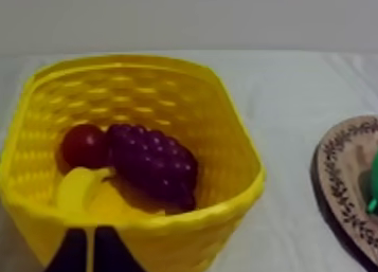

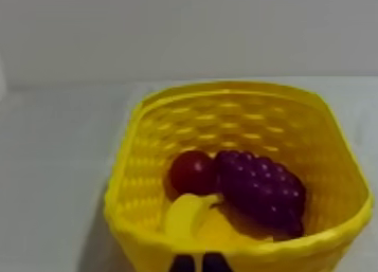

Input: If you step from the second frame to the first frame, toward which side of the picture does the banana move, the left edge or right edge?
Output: Left edge.
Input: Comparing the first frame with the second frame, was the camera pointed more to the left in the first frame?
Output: No.
